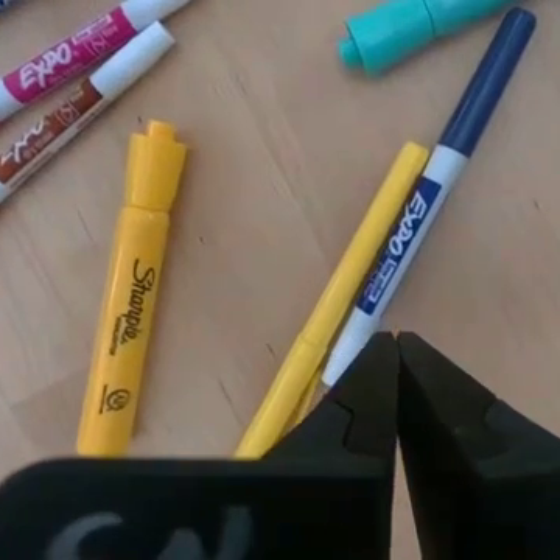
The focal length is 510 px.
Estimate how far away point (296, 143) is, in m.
0.173
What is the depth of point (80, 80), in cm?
17.3
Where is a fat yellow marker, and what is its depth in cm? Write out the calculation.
Location: (156, 157)
Endpoints: (106, 285), (156, 294)
Apparent size = √((156 − 106)² + (294 − 285)²) = 51 px
Physical size ≈ 1.6 cm
Distance = focal length × physical size / apparent size = 510 × 1.6 / 51 = 16.0 cm
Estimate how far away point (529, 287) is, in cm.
17.2
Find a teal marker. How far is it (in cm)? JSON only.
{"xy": [394, 30], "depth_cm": 15.1}
